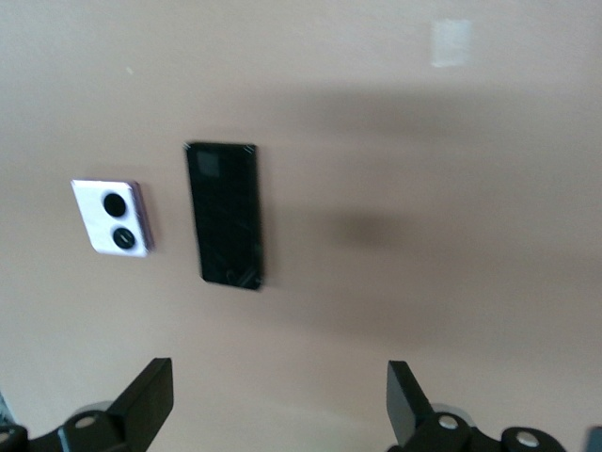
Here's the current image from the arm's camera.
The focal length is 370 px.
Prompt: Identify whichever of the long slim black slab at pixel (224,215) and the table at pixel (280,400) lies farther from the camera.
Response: the table

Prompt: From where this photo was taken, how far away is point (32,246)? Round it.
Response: 47 cm

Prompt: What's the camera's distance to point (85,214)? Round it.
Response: 40 cm

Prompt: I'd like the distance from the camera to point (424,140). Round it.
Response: 30 cm

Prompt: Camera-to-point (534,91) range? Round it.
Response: 26 cm

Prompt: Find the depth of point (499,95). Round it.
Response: 27 cm

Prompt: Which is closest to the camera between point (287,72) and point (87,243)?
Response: point (287,72)

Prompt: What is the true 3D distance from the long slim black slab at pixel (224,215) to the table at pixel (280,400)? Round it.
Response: 27 cm

